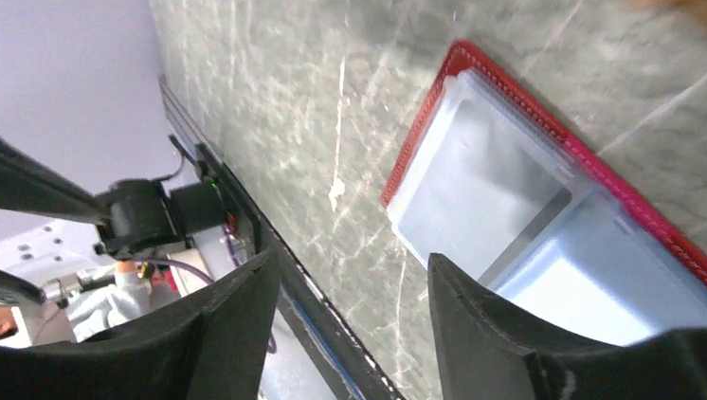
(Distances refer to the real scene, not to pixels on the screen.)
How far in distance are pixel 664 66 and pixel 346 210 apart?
0.209 meters

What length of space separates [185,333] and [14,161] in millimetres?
141

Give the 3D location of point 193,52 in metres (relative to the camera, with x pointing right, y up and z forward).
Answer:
(-0.190, 0.175, 0.497)

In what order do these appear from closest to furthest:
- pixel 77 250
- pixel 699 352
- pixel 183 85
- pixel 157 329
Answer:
1. pixel 699 352
2. pixel 157 329
3. pixel 77 250
4. pixel 183 85

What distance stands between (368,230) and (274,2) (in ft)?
0.565

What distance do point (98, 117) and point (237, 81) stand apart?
16.25 inches

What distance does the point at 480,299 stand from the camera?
0.095 m

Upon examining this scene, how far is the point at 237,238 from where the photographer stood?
55.0 centimetres

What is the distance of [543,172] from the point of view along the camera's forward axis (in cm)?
13.9

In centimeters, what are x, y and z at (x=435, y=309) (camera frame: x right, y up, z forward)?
(2.6, -3.4, 12.7)

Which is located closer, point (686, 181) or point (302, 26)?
point (686, 181)

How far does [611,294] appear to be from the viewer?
5.15 inches

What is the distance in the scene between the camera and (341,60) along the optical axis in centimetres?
24.2

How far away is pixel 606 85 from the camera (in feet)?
0.410

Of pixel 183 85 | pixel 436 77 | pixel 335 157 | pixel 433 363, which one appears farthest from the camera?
pixel 183 85

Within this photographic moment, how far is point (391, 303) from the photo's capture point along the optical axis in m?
0.278

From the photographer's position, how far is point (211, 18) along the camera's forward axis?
0.411 meters

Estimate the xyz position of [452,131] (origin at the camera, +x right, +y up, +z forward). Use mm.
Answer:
(41, 28, 168)

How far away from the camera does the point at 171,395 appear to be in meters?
0.068

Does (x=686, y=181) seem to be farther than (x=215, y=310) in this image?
Yes

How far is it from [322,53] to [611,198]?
188 millimetres

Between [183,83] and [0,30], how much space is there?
231 millimetres

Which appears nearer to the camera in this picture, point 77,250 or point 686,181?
point 686,181
